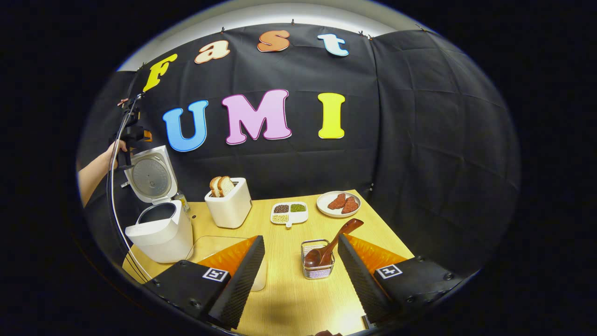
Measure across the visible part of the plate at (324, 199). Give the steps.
Actual size ≈ 19.8 cm
Opposite edges: (316, 204), (361, 204)
Size in the image = 361 − 316 = 45 px
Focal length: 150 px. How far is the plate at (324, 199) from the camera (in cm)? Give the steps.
Distance = focal length × actual size / size in the image = 150 × 19.8 / 45 = 66.0 cm
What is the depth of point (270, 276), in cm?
30.6
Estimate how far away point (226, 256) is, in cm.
9.1
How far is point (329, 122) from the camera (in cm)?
80.6
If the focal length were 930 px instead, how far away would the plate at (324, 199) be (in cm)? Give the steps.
Distance = focal length × actual size / size in the image = 930 × 19.8 / 45 = 409.2 cm
